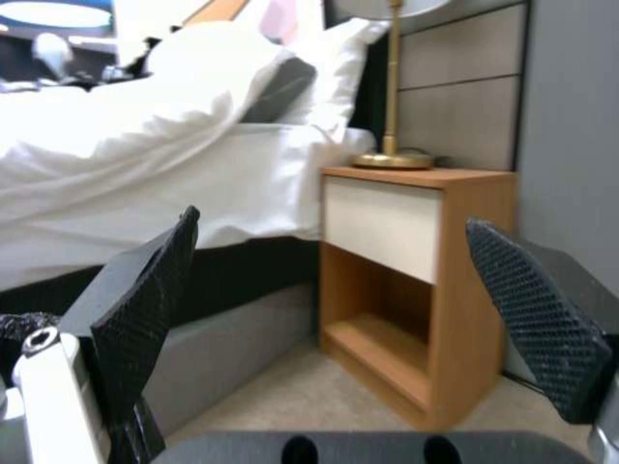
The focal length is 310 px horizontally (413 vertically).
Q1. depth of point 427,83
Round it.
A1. 95 centimeters

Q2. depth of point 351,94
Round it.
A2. 99 centimeters

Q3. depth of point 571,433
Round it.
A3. 70 centimeters

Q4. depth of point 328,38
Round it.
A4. 101 centimeters

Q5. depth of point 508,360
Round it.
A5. 86 centimeters

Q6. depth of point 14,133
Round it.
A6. 45 centimeters

